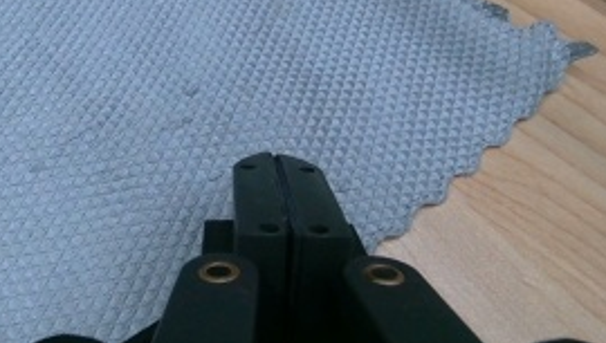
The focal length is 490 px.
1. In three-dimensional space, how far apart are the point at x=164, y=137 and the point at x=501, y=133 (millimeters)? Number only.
87
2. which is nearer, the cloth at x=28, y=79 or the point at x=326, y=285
point at x=326, y=285
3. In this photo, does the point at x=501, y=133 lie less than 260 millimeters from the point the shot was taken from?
yes
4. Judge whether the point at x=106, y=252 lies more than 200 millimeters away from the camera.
no
